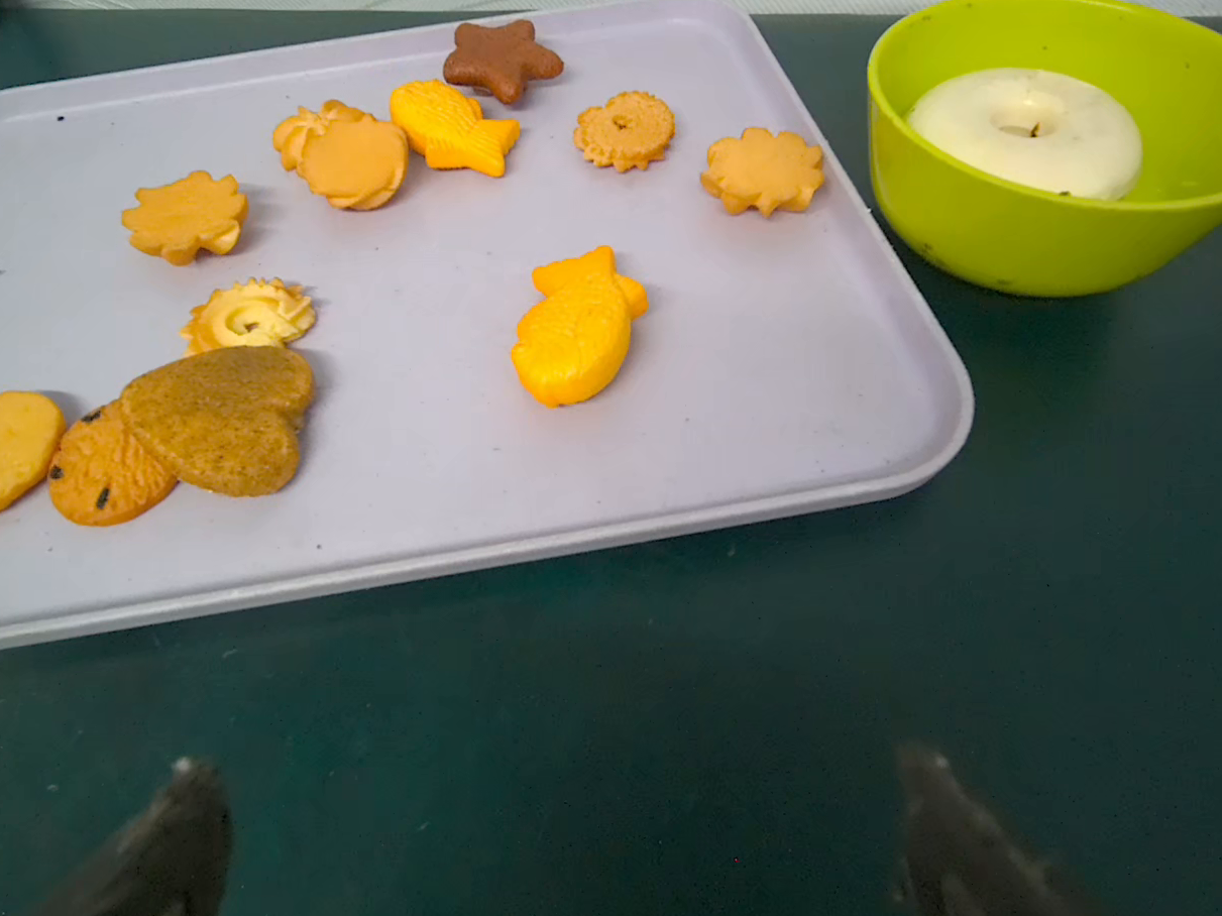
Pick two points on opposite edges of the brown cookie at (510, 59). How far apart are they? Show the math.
Real span ≈ 4.9 cm
Opposite edges: (455, 39), (554, 76)
Span in pixels = √((554 - 455)² + (76 - 39)²) = 106 px
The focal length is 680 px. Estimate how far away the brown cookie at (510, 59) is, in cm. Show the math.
Depth = focal length · real span / span in pixels = 680 · 4.9 / 106 = 31.4 cm
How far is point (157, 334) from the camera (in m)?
0.244
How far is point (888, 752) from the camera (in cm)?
15.2
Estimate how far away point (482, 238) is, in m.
0.265
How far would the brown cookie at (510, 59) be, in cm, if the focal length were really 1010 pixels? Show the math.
Depth = focal length · real span / span in pixels = 1010 · 4.9 / 106 = 46.7 cm
